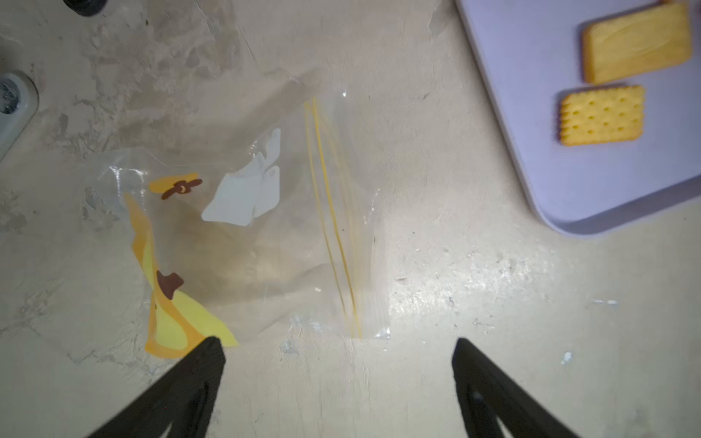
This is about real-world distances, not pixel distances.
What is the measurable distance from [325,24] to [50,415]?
0.458 meters

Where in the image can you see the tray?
[532,159]

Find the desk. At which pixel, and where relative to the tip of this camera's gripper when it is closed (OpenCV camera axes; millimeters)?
(455, 289), offset (92, 7, 100)

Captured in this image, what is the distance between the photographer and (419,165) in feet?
0.620

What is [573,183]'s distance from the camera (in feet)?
0.580

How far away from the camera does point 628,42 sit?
0.515 ft

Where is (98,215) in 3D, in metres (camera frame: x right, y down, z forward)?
(-0.225, 0.003, 0.228)

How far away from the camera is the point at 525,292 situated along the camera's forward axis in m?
0.190

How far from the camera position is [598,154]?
174 mm

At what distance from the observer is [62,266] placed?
0.783 ft

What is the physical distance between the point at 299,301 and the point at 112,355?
0.203 metres

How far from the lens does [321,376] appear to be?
0.218 m

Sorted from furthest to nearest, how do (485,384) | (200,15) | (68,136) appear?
(68,136), (200,15), (485,384)

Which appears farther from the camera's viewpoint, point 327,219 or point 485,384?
point 327,219

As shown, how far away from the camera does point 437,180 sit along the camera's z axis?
0.188 meters

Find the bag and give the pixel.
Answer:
(258, 227)

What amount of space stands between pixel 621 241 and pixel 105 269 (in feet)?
1.422

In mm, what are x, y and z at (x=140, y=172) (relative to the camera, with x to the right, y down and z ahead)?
(-177, -34, 218)

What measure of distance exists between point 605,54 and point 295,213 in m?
0.236

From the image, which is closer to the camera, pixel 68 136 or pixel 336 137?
pixel 336 137
